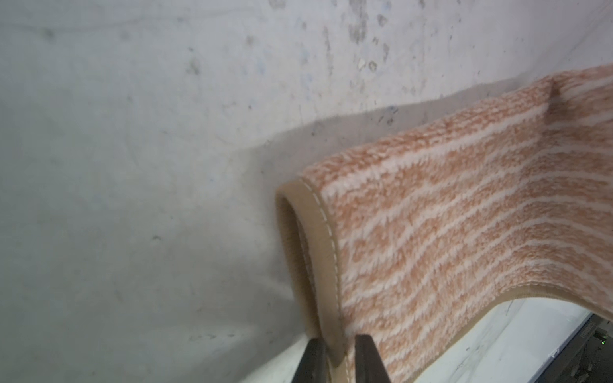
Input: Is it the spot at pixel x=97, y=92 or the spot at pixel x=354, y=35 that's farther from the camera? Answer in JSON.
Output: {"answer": "spot at pixel x=354, y=35"}
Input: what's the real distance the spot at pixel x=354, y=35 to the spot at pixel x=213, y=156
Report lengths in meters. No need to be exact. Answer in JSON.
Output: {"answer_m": 0.06}
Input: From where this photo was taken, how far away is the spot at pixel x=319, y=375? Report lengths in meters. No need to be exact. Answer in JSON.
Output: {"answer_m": 0.07}
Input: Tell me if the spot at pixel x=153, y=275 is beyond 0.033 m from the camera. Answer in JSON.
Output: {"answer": true}
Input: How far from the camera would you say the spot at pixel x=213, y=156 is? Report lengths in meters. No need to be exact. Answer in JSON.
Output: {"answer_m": 0.08}
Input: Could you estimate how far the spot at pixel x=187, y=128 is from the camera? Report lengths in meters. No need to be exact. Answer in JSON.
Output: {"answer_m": 0.07}
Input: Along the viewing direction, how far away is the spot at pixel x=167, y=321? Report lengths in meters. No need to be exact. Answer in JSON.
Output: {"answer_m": 0.08}
